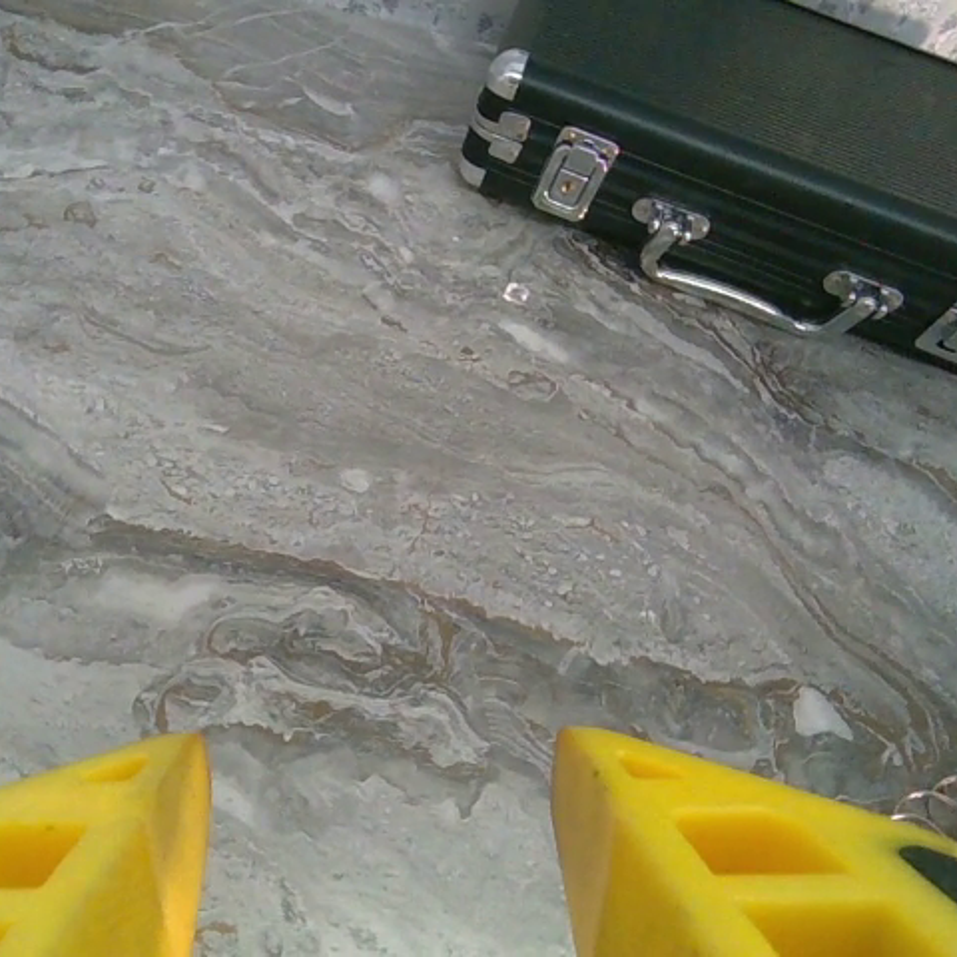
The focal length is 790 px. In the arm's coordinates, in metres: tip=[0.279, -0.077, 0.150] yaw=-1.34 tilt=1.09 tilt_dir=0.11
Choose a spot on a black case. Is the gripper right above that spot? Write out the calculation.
Black case: at (754, 120)
Where the gripper would land: (257, 917)
Offset right in the image ≈ 0.188 m
Offset up in the image ≈ 0.313 m
Image right, in the arm's axes = (cos(yaw), sin(yaw)) = (cos(-1.34), sin(-1.34)) = (0.229, -0.973)
Image up, in the arm's axes = (-sin(yaw), cos(yaw)) = (0.973, 0.229)
Move = offset right × image right + offset up × image up = 0.188 × (0.229, -0.973) + 0.313 × (0.973, 0.229) = (0.348, -0.111) m
New position = tip + move = (0.279, -0.077) + (0.348, -0.111) = (0.627, -0.188) m
Length of the move = √(0.348² + (-0.111)²) = 0.365 m
Lined up (within 0.02 m)? 0.365 ≥ 0.02, so no
